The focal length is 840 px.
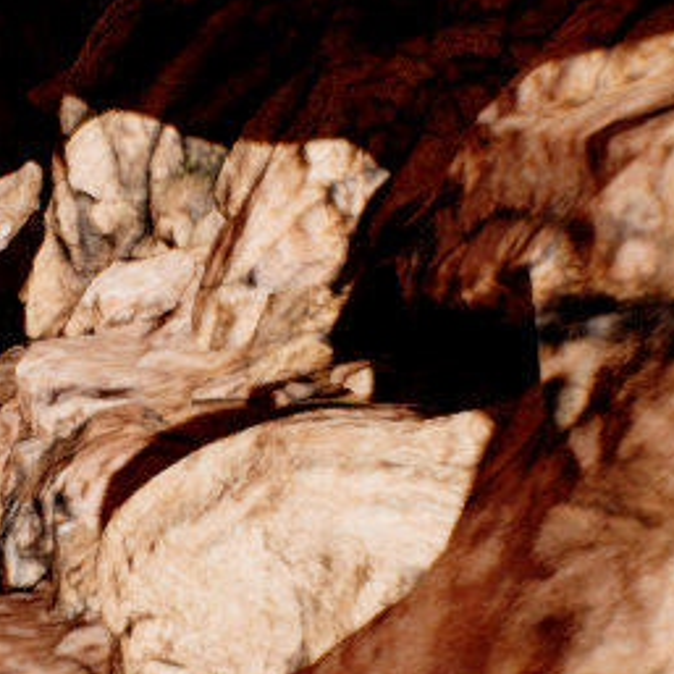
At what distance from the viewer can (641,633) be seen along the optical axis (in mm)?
3633

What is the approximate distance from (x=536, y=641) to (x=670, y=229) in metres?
2.47

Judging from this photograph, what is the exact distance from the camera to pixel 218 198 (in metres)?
12.7

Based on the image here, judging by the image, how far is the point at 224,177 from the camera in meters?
12.5

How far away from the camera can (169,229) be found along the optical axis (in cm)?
1308

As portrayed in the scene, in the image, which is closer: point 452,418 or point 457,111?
point 452,418

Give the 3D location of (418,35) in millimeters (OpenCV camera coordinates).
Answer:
(883, -3770, 11963)

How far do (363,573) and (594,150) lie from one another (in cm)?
309

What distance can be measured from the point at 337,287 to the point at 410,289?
5.87 ft

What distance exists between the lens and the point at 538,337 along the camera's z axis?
18.0 feet

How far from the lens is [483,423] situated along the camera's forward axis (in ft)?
18.8

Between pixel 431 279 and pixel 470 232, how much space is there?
48cm

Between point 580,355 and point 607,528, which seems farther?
point 580,355

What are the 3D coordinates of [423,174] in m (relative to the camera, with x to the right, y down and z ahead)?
(0.83, -1.69, 9.93)

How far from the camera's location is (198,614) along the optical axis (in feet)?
16.9

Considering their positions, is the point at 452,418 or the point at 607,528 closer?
the point at 607,528

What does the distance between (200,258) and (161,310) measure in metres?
1.07

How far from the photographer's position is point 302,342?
33.7ft

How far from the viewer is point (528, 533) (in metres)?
4.49

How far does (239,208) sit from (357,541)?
785 centimetres

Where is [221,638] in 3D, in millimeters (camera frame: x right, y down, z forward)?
(-731, 1947, 5185)

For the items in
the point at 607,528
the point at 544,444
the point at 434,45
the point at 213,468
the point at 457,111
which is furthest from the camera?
the point at 434,45

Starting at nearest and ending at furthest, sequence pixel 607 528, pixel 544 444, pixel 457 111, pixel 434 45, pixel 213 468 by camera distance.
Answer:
pixel 607 528
pixel 544 444
pixel 213 468
pixel 457 111
pixel 434 45
